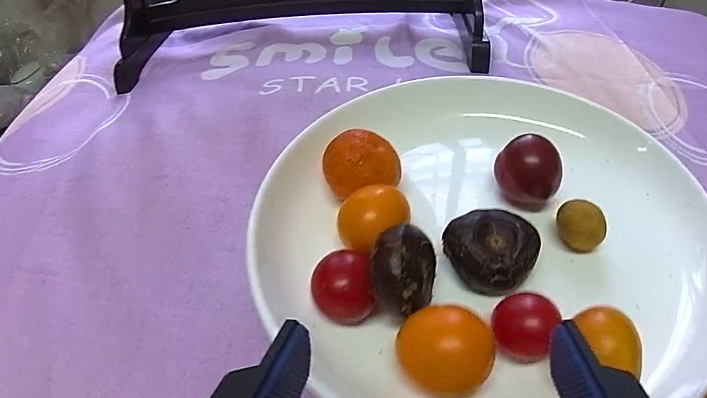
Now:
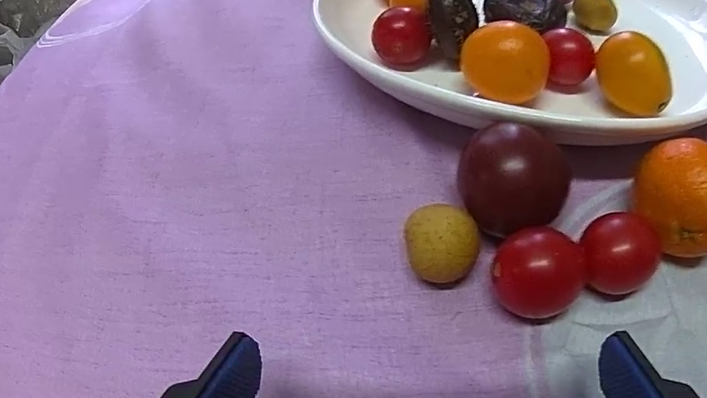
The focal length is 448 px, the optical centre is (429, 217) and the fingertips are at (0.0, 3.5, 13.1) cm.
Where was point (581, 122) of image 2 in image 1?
out of view
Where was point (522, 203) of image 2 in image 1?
out of view
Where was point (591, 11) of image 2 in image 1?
[574, 228]
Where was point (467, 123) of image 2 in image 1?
out of view
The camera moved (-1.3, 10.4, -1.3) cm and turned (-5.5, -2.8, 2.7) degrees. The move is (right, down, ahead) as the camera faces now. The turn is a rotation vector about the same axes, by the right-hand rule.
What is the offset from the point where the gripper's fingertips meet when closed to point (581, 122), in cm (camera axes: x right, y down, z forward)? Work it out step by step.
Match in image 1: out of view, so can't triangulate
Estimated depth ≈ 15.0 cm
Right of the camera ≈ 5.4 cm
Down from the camera ≈ -3.4 cm
Offset = (right, down, depth) − fingertips = (5.4, -3.4, 15.0) − (0.0, 3.5, 13.1) = (5.4, -6.9, 1.9) cm
Between the fingers? no
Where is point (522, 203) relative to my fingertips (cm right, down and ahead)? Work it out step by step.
Match in image 1: out of view, so can't triangulate
Estimated depth ≈ 14.1 cm
Right of the camera = (x − centre x) × depth ÷ focal length = (522 − 429) × 14.1 ÷ 448 = 2.9 cm
Down from the camera = (y − centre y) × depth ÷ focal length = (203 − 217) × 14.1 ÷ 448 = -0.4 cm
Offset = (right, down, depth) − fingertips = (2.9, -0.4, 14.1) − (0.0, 3.5, 13.1) = (2.9, -3.9, 1.0) cm
Between the fingers? no
